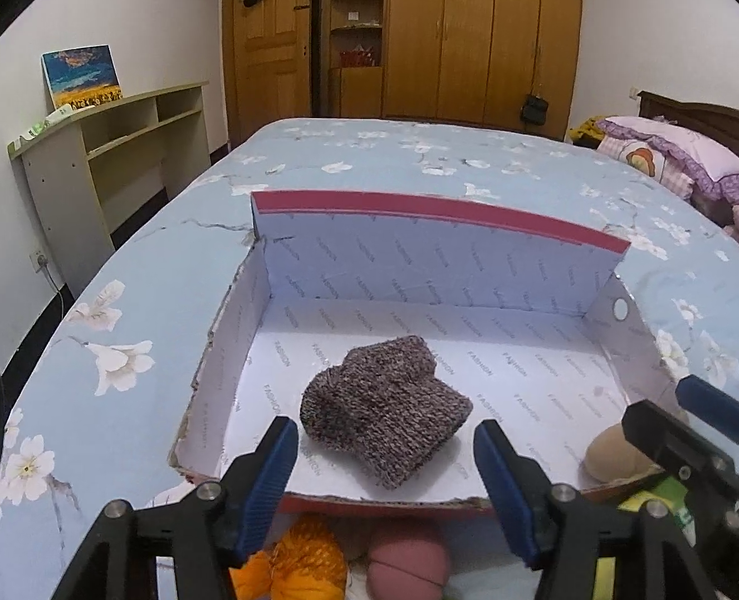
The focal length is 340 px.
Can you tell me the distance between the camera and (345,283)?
0.821ft

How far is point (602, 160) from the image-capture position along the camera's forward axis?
3.110ft

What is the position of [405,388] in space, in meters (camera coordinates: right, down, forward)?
(0.018, 0.043, 0.162)

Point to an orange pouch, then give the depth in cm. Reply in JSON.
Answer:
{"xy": [302, 578], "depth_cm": 10.5}

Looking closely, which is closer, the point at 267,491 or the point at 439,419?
the point at 267,491

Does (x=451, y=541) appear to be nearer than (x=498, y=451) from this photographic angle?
No

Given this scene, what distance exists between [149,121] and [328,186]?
1.313 m

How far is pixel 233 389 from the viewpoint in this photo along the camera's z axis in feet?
0.636

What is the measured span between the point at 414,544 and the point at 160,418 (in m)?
0.169

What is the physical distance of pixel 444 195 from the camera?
1.552 feet

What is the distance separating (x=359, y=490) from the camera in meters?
0.155

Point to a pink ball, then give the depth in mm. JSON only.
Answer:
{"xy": [409, 574], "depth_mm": 105}

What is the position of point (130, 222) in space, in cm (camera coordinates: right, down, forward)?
(-133.8, -46.9, 154.3)

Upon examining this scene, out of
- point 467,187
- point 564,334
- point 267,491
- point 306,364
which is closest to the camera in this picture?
point 267,491

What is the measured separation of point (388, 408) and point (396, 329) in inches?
3.68

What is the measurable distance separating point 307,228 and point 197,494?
0.177 metres

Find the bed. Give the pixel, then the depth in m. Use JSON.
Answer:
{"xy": [118, 266], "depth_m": 0.329}

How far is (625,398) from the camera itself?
0.640 feet

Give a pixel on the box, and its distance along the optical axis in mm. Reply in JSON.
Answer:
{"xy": [509, 266], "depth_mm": 236}

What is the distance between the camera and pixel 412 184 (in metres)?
0.506

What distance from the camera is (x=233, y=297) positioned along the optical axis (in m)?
0.195
